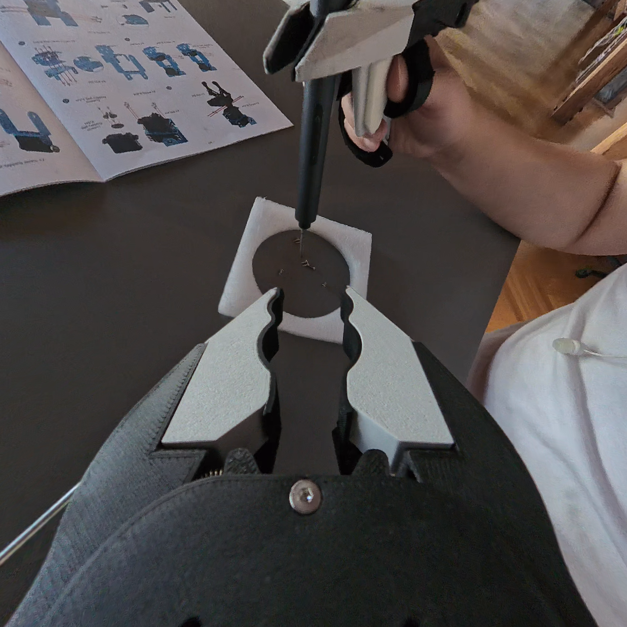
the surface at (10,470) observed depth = 14 cm
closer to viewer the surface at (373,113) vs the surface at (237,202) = The surface at (373,113)
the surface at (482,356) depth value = 27 cm
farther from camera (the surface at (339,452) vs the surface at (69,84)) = The surface at (69,84)
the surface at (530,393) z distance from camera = 21 cm
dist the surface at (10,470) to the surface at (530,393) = 35 cm
